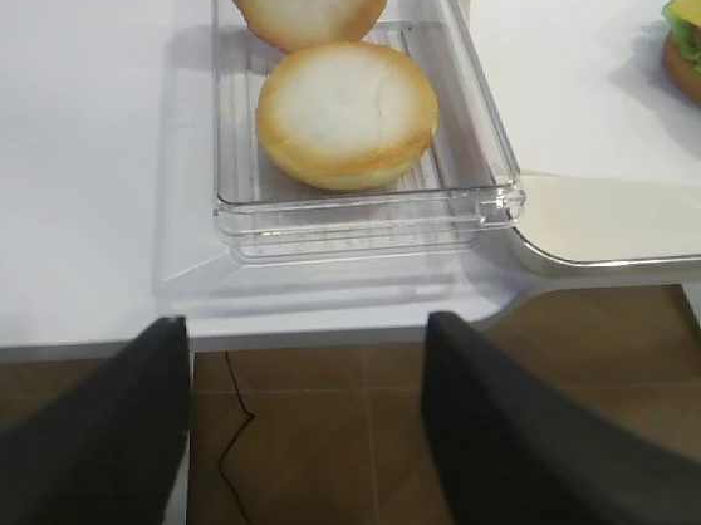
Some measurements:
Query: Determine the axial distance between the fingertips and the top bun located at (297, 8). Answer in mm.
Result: 281 millimetres or so.
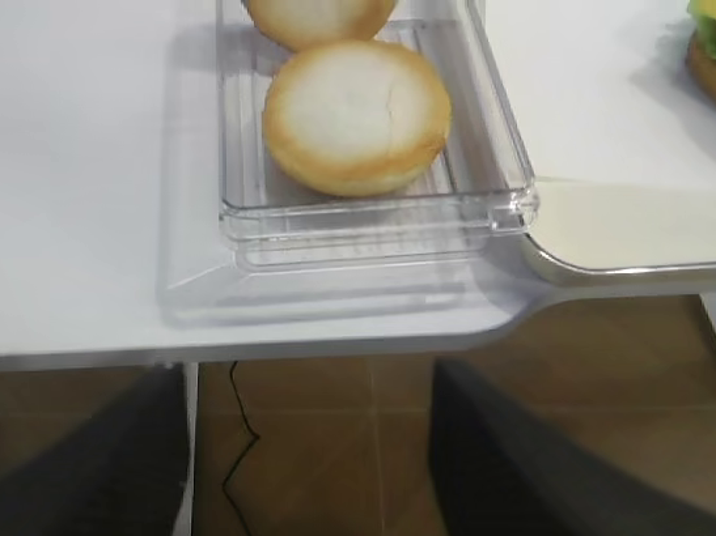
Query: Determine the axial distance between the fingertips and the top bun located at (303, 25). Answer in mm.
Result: 287 millimetres or so.
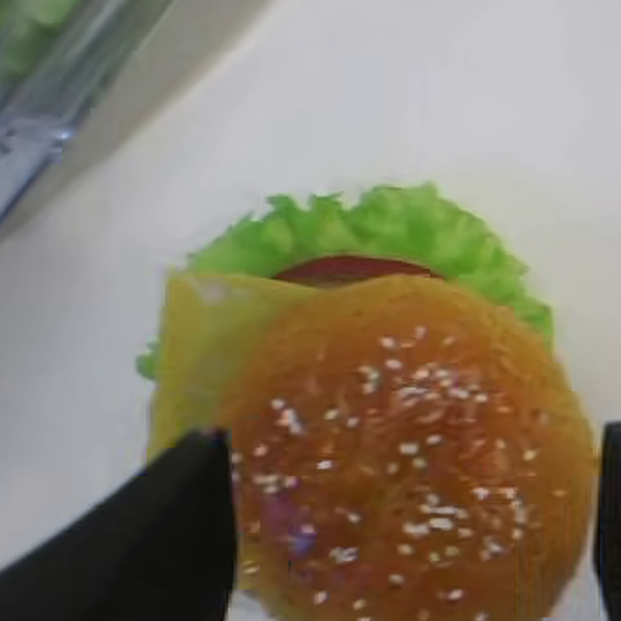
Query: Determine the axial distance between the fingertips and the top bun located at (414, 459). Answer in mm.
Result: 53 millimetres or so.
